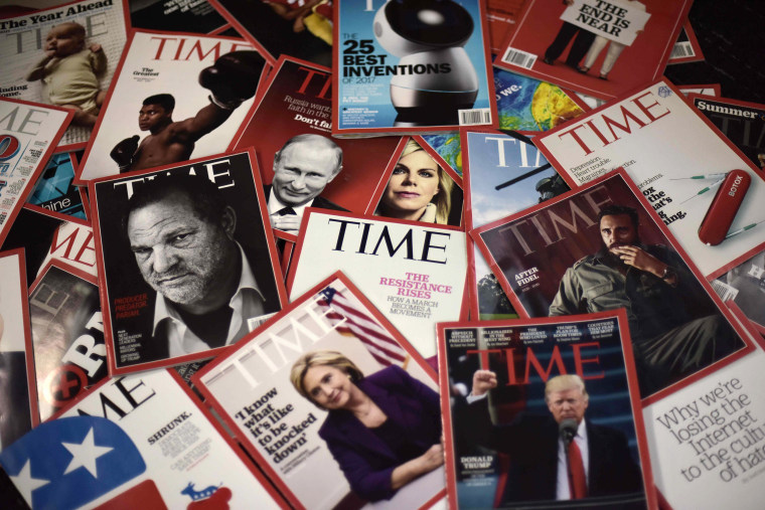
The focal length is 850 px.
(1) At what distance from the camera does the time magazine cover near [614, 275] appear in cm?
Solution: 96.1 centimetres
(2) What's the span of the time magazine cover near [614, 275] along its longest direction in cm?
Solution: 30.0 centimetres
